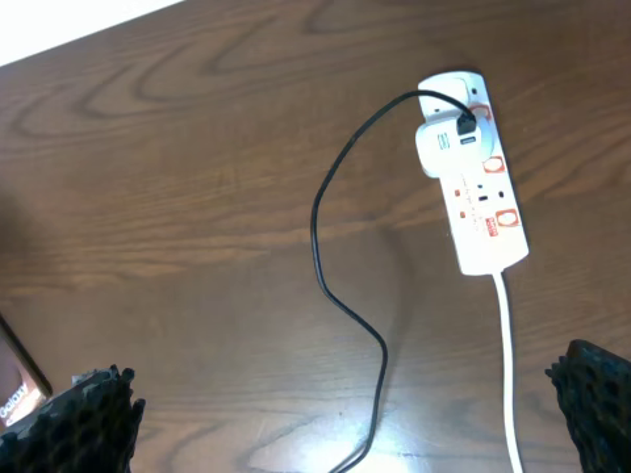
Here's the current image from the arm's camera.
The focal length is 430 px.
What is the distance between the camera and point (45, 306)? In mm, please.
567
Between point (617, 410) and point (551, 394), which is at greater depth?
point (551, 394)
Report the depth value at point (191, 114). In mm, please.
539
